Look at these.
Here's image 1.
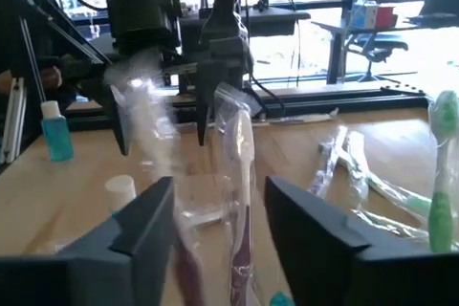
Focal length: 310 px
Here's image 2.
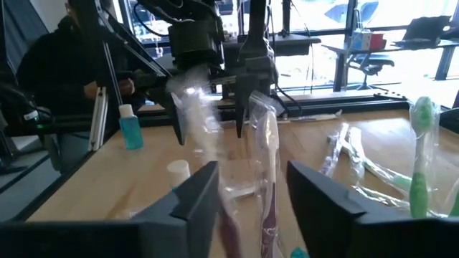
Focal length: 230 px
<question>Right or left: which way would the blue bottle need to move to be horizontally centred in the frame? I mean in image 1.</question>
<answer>right</answer>
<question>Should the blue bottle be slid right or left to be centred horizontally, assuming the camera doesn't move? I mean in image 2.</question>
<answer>right</answer>
